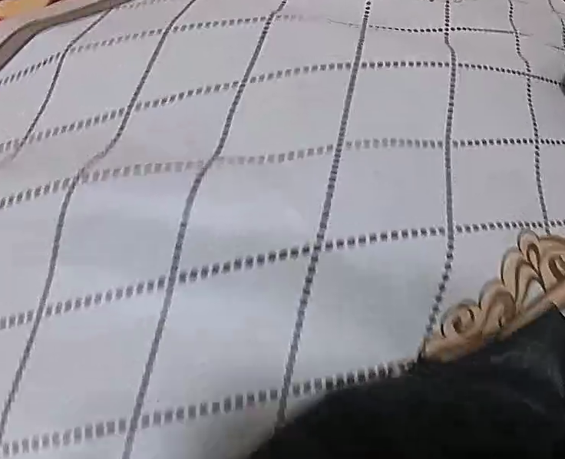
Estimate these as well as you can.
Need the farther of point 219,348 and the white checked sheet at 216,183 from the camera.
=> The white checked sheet at 216,183
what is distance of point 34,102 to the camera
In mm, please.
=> Approx. 243 mm
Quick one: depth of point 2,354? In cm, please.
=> Approx. 16.9 cm
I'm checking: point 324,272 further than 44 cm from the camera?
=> No
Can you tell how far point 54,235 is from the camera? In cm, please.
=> Approx. 19.7 cm
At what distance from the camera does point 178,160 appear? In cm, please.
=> Approx. 22.0 cm
